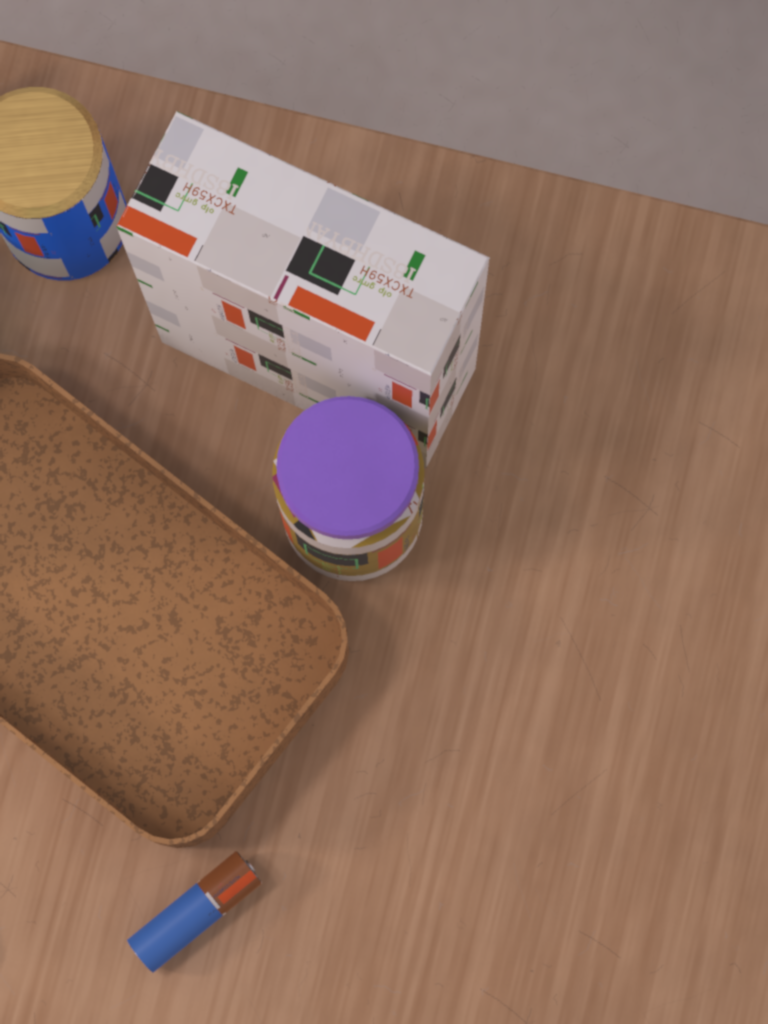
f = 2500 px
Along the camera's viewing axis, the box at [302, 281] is 3.6 feet out.
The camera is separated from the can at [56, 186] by 3.9 feet.
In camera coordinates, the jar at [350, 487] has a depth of 3.8 feet.
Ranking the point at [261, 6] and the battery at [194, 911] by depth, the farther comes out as the point at [261, 6].
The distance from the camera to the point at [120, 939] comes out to 4.1 feet.
